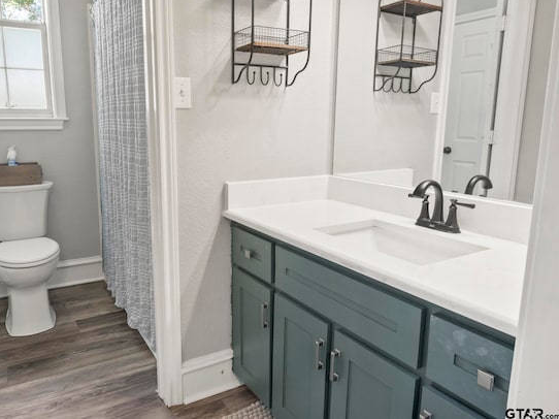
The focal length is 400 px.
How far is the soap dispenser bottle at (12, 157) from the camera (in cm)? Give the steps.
Endpoints: (11, 145), (11, 166)
True size ≈ 13.3 cm
Size in pixels = 166 - 145 = 21 px
Distance from the camera = focal length × true size / size in pixels = 400 × 13.3 / 21 = 253.3 cm
